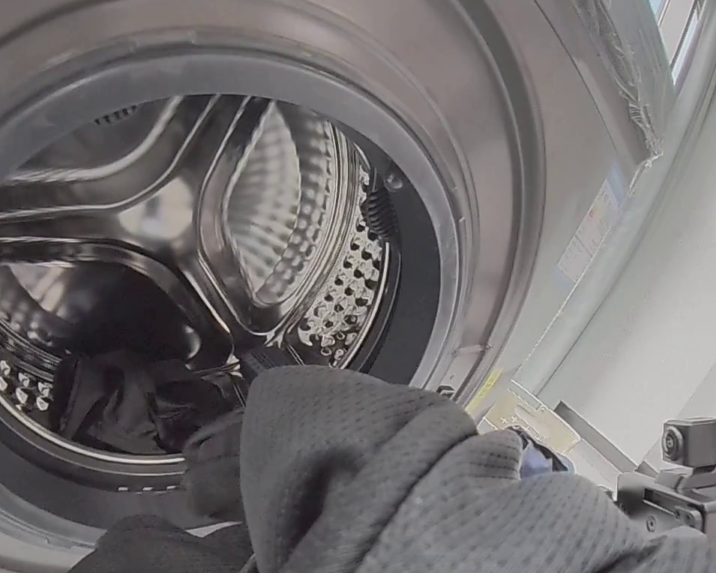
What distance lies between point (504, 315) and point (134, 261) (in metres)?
0.381

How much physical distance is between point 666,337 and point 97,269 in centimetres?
248.9

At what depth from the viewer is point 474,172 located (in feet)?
0.723

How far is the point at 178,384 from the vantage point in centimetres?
37.2

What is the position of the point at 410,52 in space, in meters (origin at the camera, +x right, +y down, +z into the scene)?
(0.025, -0.106, 0.165)

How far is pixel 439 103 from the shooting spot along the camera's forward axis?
18.7 cm

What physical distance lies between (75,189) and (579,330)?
2237 millimetres

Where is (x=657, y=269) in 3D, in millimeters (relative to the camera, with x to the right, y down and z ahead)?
(1682, -134, 1908)

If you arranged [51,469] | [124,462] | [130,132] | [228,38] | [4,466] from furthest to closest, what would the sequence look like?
[130,132], [124,462], [51,469], [4,466], [228,38]

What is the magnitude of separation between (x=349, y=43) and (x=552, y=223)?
20.0 cm

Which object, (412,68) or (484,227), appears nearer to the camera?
(412,68)

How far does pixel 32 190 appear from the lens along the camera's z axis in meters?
0.311

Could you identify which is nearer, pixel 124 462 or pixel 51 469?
pixel 51 469

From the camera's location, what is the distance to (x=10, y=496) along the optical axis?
0.475ft

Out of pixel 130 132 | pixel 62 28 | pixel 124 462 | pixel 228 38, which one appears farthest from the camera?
pixel 130 132

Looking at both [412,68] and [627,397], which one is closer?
[412,68]

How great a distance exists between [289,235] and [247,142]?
0.467 feet

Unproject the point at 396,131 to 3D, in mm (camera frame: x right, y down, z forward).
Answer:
(18, -71, 174)

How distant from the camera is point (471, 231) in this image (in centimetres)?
24.1

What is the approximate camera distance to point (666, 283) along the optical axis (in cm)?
187.1

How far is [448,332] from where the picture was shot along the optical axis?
276 mm

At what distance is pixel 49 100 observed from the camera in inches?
3.77

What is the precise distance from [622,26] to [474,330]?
0.787ft
